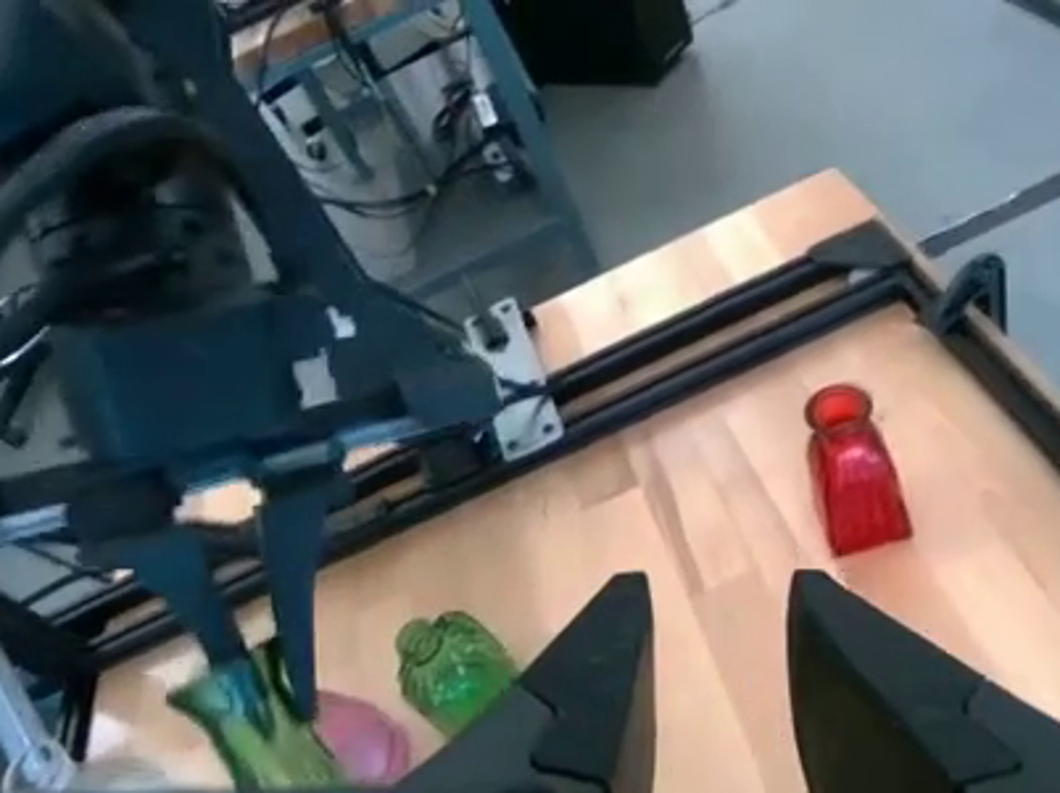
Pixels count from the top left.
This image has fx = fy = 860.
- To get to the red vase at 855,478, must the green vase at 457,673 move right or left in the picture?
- Right.
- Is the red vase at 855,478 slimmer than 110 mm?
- Yes.
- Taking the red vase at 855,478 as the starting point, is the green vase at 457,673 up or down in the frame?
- Down.
